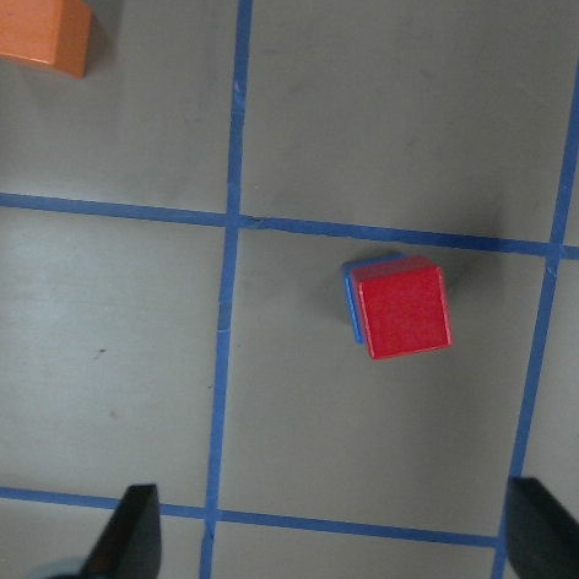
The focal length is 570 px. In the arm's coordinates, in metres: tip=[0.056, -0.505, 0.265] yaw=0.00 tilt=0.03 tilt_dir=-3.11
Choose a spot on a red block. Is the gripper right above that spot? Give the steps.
Red block: pixel (400, 293)
Going straight down, the gripper lands at: (314, 323)
Gap right in the picture ≈ 0.049 m
Gap up in the picture ≈ 0.034 m
Picture right, in the arm's axes = (cos(yaw), sin(yaw)) = (cos(0.00), sin(0.00)) = (1.000, 0.000)
Picture up, in the arm's axes = (-sin(yaw), cos(yaw)) = (0.000, 1.000)
Move = gap right × picture right + gap up × picture up = 0.049 × (1.000, 0.000) + 0.034 × (0.000, 1.000) = (0.049, 0.034) m
Target = tip + move = (0.056, -0.505) + (0.049, 0.034) = (0.105, -0.471) m
Distance to move = √(0.049² + 0.034²) = 0.060 m
Lined up (within 0.02 m)? 0.060 ≥ 0.02, so no
